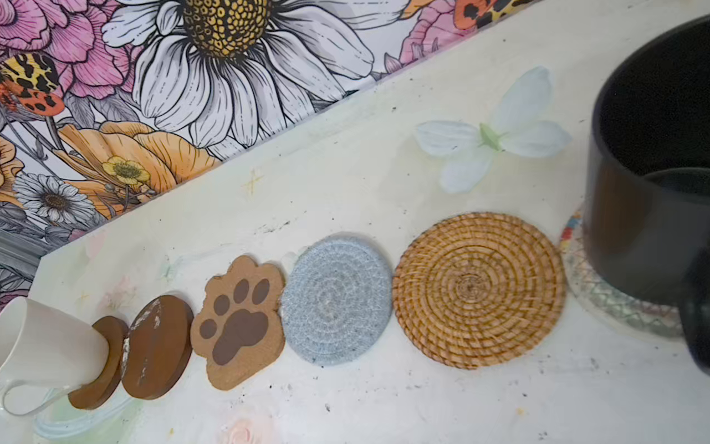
Query: am i right that the point at 318,19 is further from camera than the point at 618,356
[1] No [2] Yes
Result: 2
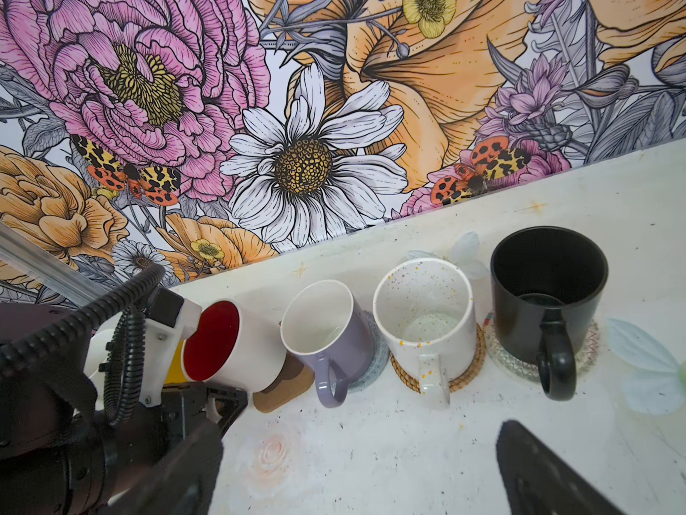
Query: am i right that the point at 549,69 is further from camera than the point at 683,498
[1] Yes [2] No
Result: 1
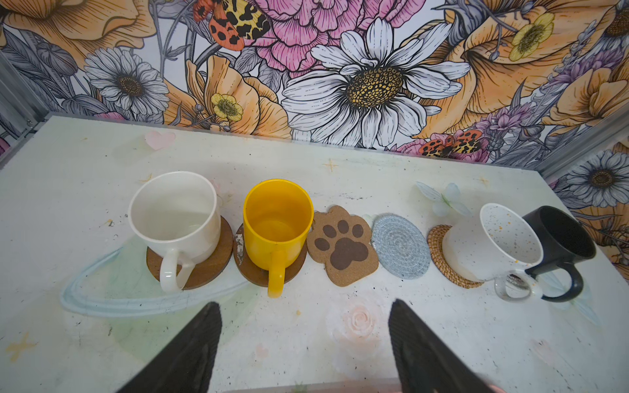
Query: am i right that the point at 91,230 is further from camera than the point at 508,187
[1] Yes [2] No
Result: 2
